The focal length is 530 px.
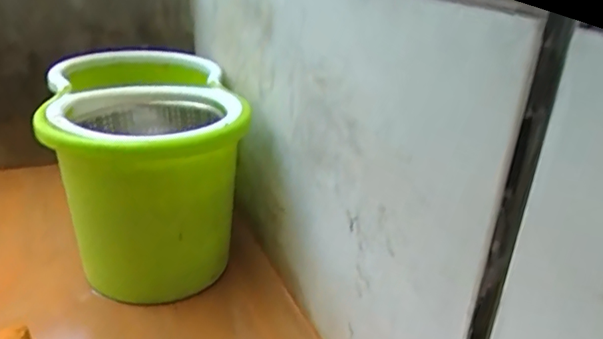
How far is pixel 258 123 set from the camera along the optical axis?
28.50 inches

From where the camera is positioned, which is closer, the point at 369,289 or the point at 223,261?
the point at 369,289

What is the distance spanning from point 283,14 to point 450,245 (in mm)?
338

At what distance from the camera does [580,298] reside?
28.1 centimetres

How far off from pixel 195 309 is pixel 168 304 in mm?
34

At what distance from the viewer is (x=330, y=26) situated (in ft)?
1.710

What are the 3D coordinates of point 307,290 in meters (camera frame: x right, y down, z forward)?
(0.007, 0.146, 0.643)

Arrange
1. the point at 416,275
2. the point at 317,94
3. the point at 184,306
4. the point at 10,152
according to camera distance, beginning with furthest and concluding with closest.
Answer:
1. the point at 10,152
2. the point at 184,306
3. the point at 317,94
4. the point at 416,275

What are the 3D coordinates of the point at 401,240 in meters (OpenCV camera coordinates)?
(0.083, 0.058, 0.437)

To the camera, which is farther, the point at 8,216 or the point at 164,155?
the point at 8,216

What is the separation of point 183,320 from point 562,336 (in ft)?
1.572

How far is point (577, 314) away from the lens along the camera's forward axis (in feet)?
0.926

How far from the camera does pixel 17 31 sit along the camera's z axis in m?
0.903

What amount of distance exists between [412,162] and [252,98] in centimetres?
37.1

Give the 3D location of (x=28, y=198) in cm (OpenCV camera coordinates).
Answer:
(-46.3, 4.9, 89.9)

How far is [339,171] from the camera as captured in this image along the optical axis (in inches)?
20.45

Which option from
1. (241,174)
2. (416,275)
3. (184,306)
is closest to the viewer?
(416,275)

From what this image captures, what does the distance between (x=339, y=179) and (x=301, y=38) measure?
160mm

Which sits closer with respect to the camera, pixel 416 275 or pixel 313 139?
pixel 416 275

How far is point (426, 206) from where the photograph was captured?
39.1 cm

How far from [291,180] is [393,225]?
21.4cm

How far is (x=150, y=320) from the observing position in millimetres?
657

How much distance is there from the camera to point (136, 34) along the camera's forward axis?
93.8cm
